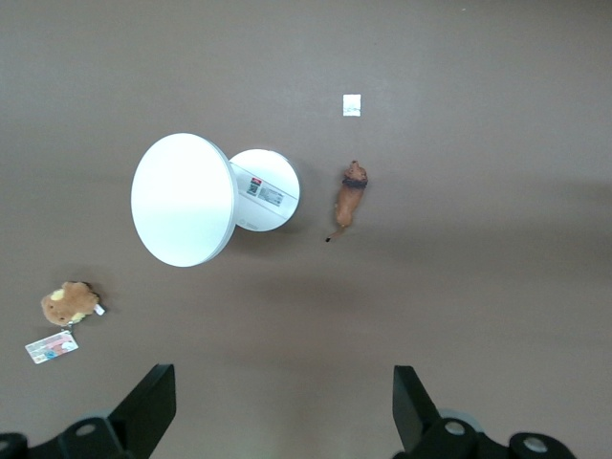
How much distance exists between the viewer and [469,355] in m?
0.60

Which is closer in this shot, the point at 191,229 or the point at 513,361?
the point at 191,229

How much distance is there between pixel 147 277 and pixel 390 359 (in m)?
0.42

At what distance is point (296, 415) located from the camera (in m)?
0.64

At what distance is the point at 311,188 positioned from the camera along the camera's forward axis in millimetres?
559

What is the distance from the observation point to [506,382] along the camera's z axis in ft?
2.01

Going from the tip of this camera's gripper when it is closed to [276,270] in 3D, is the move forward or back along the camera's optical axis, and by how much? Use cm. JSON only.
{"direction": "forward", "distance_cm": 42.4}

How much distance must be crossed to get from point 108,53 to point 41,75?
0.11 meters

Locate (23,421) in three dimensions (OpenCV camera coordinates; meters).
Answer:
(-0.517, 0.340, 0.667)

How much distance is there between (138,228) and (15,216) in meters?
0.39

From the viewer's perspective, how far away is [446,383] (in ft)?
2.03

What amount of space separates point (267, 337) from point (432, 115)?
42.9 cm

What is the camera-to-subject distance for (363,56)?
20.33 inches

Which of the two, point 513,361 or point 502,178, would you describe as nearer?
point 502,178

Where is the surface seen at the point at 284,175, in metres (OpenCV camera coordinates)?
(-0.035, -0.082, 0.523)

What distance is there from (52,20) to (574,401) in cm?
100.1

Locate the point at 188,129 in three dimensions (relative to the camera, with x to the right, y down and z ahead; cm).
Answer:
(-17.8, -15.4, 54.7)

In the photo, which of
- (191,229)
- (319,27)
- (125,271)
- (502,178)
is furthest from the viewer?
(125,271)

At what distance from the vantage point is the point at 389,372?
616mm

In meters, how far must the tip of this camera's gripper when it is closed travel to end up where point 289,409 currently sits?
0.54

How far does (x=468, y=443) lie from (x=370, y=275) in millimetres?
489

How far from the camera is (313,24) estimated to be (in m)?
0.51

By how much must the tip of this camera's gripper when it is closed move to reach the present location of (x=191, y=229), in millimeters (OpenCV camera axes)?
(-92, -66, 158)

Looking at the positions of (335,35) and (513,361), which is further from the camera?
(513,361)

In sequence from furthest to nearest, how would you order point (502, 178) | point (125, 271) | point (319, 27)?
point (125, 271) → point (502, 178) → point (319, 27)

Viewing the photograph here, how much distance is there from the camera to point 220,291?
0.60m

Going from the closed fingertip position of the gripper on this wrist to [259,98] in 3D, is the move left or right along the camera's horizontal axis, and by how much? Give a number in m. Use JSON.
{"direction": "left", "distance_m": 0.061}
